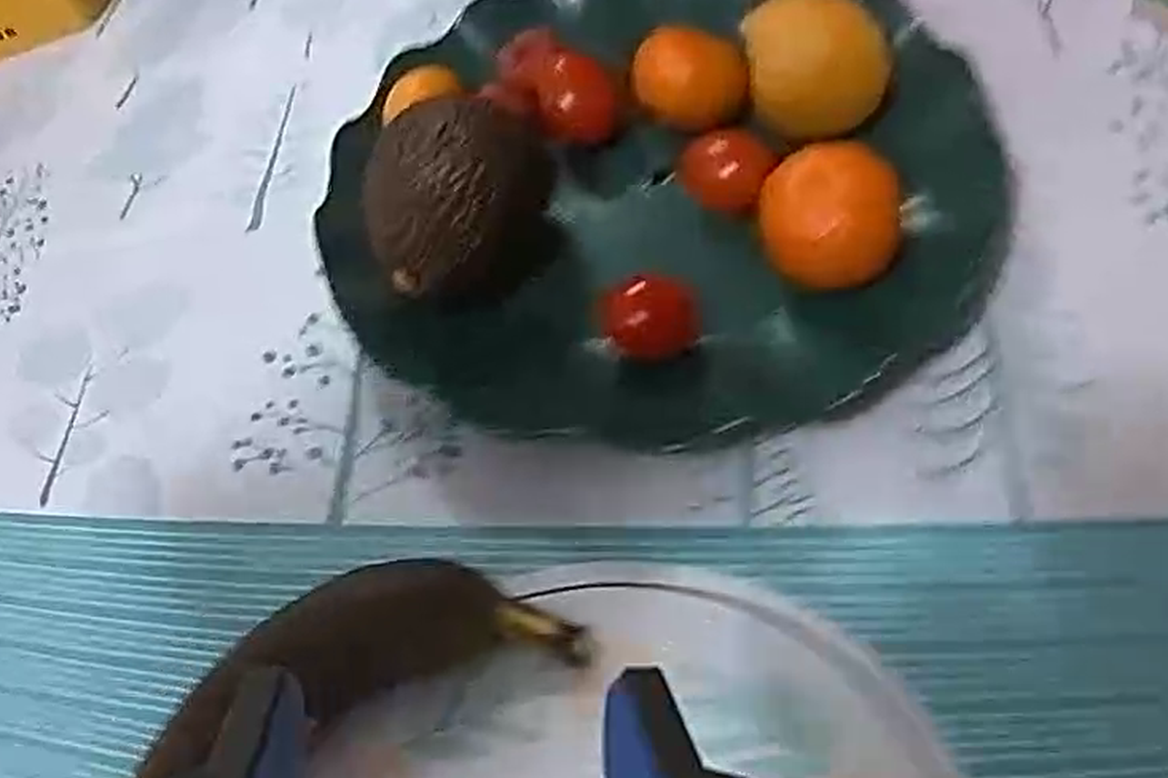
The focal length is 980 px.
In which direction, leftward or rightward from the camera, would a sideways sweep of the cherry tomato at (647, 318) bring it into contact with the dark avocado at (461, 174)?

Leftward

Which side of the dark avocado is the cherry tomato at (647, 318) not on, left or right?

Left

